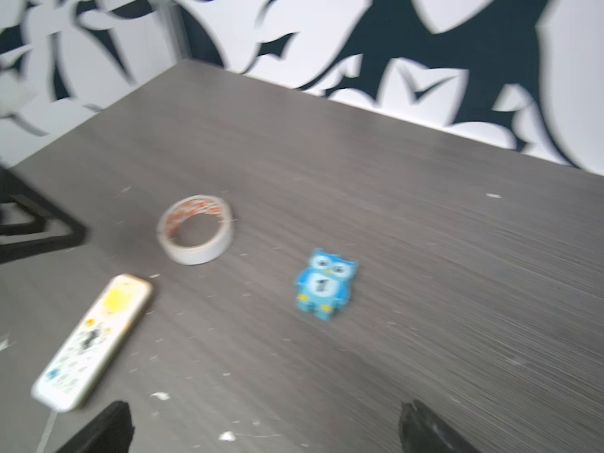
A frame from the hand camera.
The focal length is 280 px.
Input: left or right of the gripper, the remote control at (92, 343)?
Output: Left.
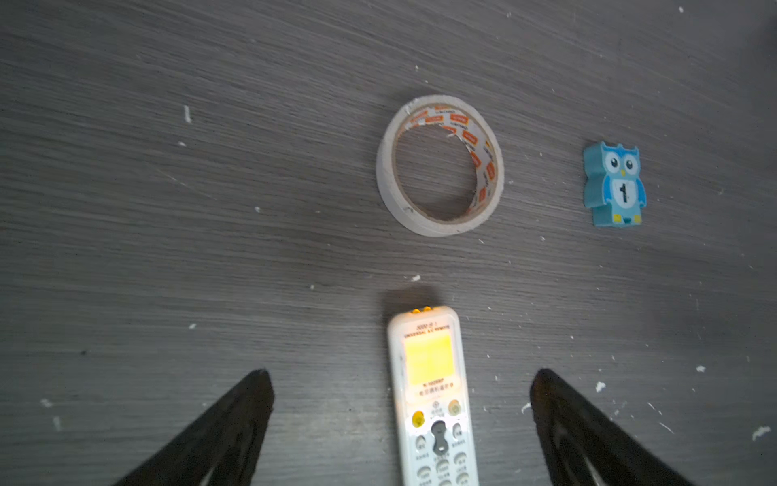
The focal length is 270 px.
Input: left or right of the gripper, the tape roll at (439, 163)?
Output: Right.
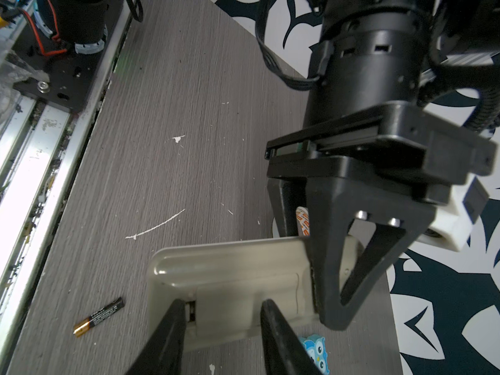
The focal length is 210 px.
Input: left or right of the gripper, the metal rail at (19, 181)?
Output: Left.
